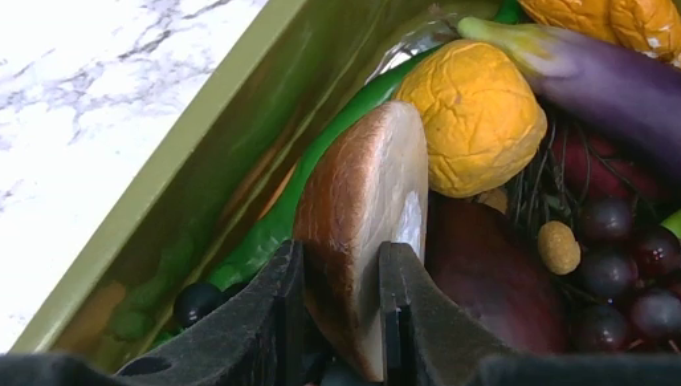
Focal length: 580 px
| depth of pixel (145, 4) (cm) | 31.6 |
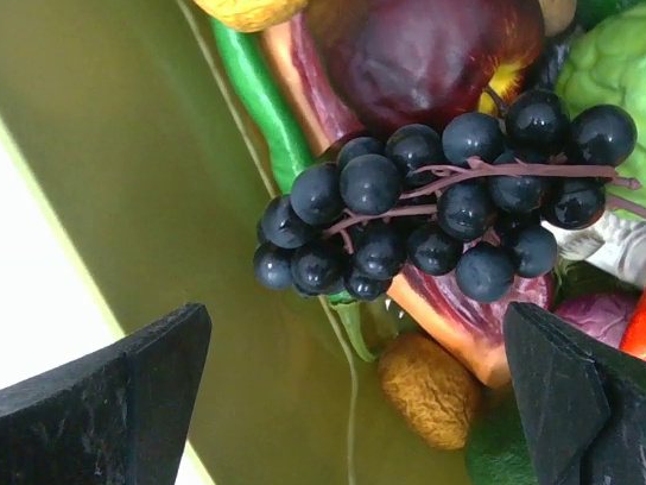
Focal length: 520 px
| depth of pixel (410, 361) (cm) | 26.2 |
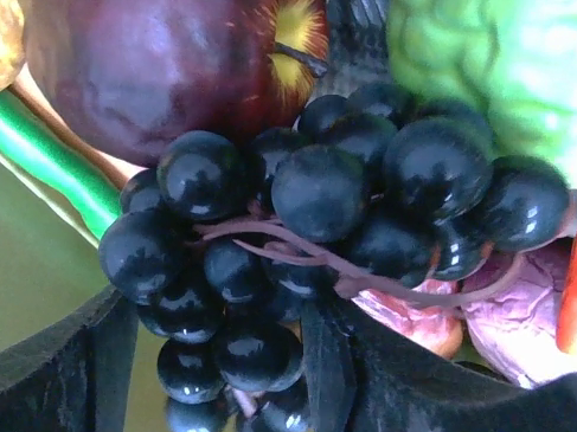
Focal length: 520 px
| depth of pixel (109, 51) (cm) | 10.7 |
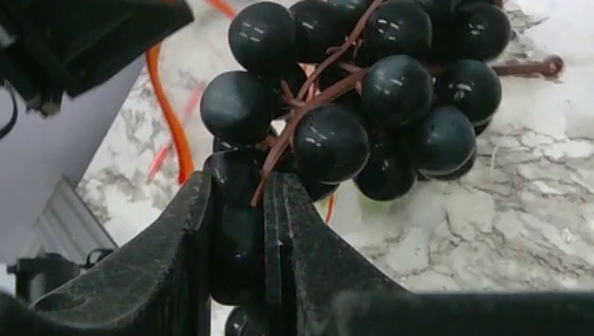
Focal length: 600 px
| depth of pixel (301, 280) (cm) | 8.1 |
